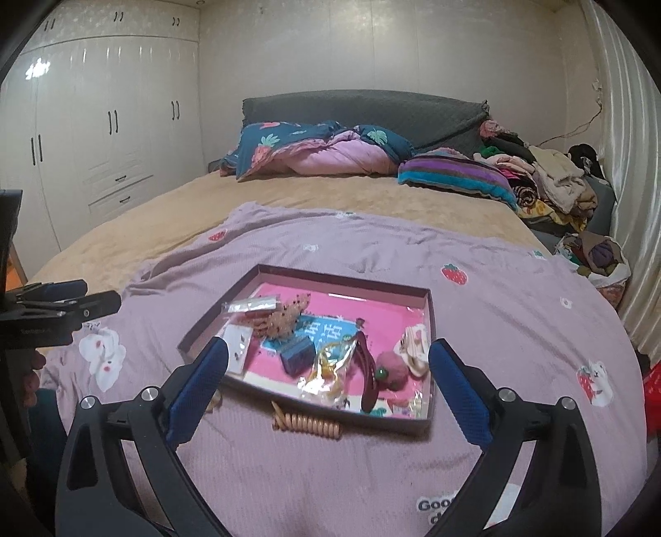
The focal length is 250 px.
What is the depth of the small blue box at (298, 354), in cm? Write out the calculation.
True size ≈ 4.9 cm
Endpoints: (283, 370), (312, 341)
Size in pixels = √((312 - 283)² + (370 - 341)²) = 41 px
Depth = focal length · true size / size in pixels = 250 · 4.9 / 41 = 29.9 cm
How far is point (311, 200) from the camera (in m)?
0.918
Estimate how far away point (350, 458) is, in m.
0.201
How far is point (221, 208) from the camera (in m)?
0.894
